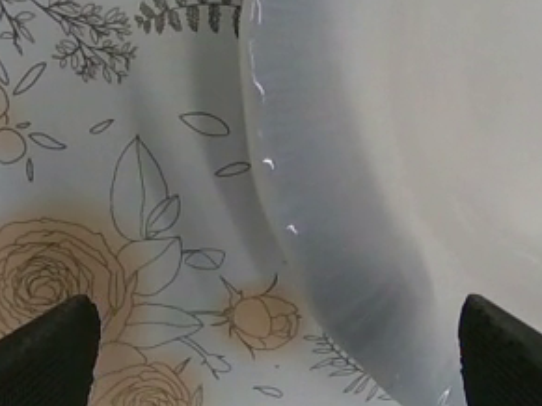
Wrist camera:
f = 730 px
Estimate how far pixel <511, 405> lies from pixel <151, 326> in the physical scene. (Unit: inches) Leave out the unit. 4.0
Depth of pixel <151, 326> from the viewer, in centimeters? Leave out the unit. 19.0
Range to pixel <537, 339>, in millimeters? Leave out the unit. 115
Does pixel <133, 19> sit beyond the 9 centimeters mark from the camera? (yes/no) Yes.
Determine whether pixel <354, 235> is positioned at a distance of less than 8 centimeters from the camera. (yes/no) No.
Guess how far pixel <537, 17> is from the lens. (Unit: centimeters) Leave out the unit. 18.5
